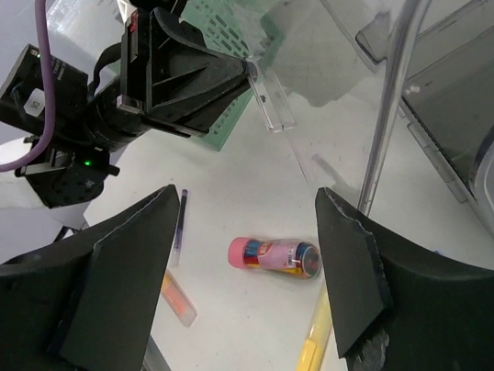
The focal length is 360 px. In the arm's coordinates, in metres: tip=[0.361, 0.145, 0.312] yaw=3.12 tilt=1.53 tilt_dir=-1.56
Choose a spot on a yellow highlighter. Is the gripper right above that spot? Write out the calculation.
Yellow highlighter: pixel (315, 342)
Where the gripper would land: (432, 320)
Gap right in the image ≈ -0.121 m
Gap up in the image ≈ -0.011 m
Image right, in the arm's axes = (cos(yaw), sin(yaw)) = (cos(3.12), sin(3.12)) = (-1.000, 0.022)
Image up, in the arm's axes = (-sin(yaw), cos(yaw)) = (-0.022, -1.000)
Move = gap right × image right + gap up × image up = -0.121 × (-1.000, 0.022) + (-0.011) × (-0.022, -1.000) = (0.121, 0.008) m
Goal = tip + move = (0.361, 0.145) + (0.121, 0.008) = (0.482, 0.153) m
Distance to move = √(0.121² + 0.008²) = 0.121 m
Lined up (within 0.02 m)? 0.121 ≥ 0.02, so no
